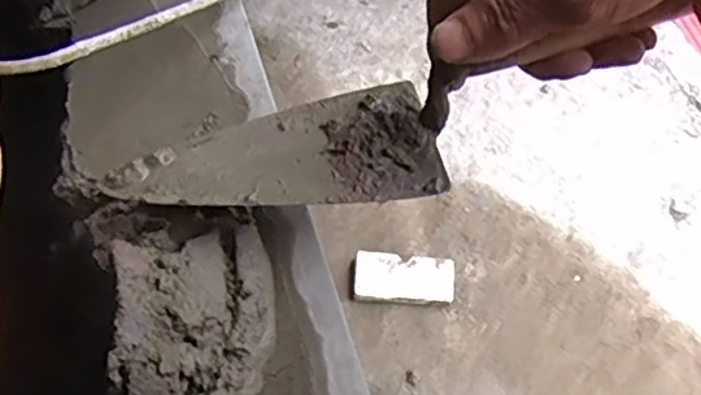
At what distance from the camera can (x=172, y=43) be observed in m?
0.464

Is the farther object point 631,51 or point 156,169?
point 156,169

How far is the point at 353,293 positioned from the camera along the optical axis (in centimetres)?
147.0

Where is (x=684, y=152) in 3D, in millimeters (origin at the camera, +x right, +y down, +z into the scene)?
(780, -104, 1684)

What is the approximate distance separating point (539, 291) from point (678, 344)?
0.282 m

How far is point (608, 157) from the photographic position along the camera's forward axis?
1702 mm

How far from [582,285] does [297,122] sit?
4.079ft

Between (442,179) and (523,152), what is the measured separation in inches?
55.12

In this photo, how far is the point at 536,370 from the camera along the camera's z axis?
1397 mm

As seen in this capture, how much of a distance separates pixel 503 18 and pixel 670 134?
5.177ft

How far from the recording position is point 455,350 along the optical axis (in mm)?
1423

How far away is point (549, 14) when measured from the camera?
0.285 metres

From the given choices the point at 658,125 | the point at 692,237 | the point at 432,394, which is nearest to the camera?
the point at 432,394

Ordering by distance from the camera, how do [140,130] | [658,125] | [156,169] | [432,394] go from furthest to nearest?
[658,125]
[432,394]
[140,130]
[156,169]

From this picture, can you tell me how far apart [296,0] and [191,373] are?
1.806 metres

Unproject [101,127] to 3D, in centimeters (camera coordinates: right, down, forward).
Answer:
(-14.9, -4.2, 43.4)

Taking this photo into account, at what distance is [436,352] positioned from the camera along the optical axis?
1.423m

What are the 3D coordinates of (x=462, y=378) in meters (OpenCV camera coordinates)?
(0.218, 0.352, 1.403)

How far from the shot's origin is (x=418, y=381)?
1.393 meters

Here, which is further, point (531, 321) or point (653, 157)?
point (653, 157)

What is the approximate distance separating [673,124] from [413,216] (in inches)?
26.47

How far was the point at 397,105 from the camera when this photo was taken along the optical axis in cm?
37.6

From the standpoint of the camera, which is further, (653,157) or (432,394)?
(653,157)
